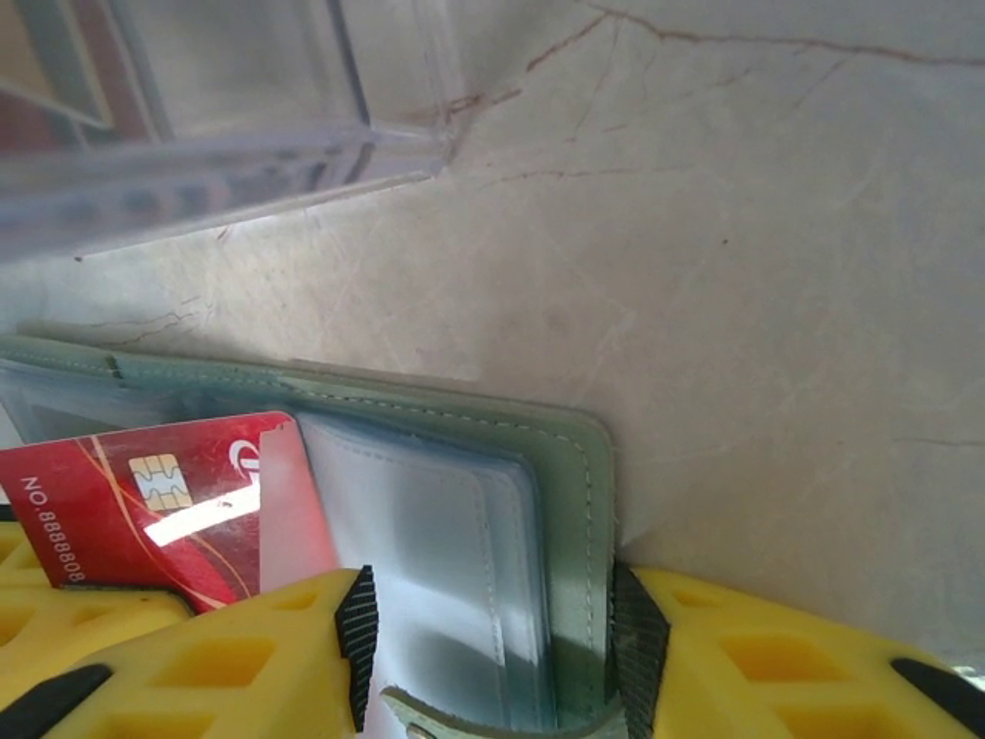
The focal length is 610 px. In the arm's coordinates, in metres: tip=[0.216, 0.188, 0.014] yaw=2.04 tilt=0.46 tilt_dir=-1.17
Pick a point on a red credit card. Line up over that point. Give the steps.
Red credit card: pixel (142, 507)
Going straight down, the gripper lands at: (496, 597)
Gap right in the picture ≈ -0.065 m
Gap up in the picture ≈ 0.005 m
Picture right, in the arm's axes = (cos(yaw), sin(yaw)) = (cos(2.04), sin(2.04)) = (-0.452, 0.892)
Picture up, in the arm's axes = (-sin(yaw), cos(yaw)) = (-0.892, -0.452)
Move = gap right * picture right + gap up * picture up = -0.065 * (-0.452, 0.892) + 0.005 * (-0.892, -0.452) = (0.025, -0.060) m
Target = tip + move = (0.216, 0.188) + (0.025, -0.060) = (0.241, 0.128) m
Distance to move = sqrt(0.025^2 + (-0.060)^2) = 0.065 m
Lined up before moving (within 0.02 m)? 0.065 >= 0.02, so no
